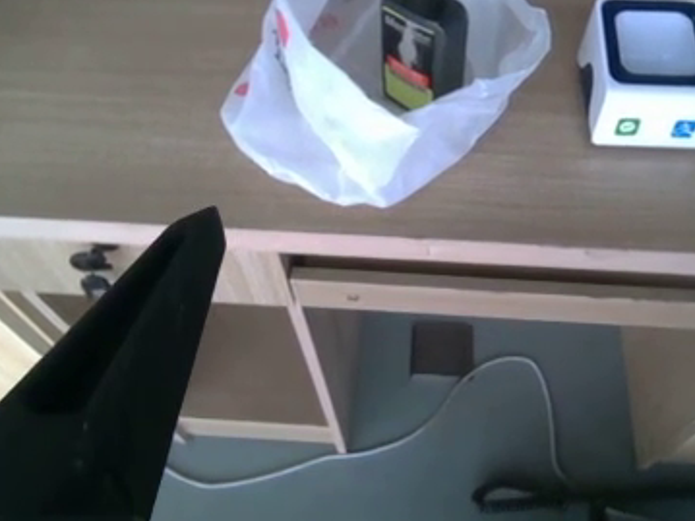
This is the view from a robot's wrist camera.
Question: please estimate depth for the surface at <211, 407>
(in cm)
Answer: 100.0

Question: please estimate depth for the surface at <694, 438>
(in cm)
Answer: 81.7

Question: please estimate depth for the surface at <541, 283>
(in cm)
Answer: 52.9

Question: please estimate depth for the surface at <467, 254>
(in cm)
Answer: 46.4

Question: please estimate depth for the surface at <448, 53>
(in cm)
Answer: 45.7

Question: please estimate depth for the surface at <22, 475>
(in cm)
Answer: 7.6

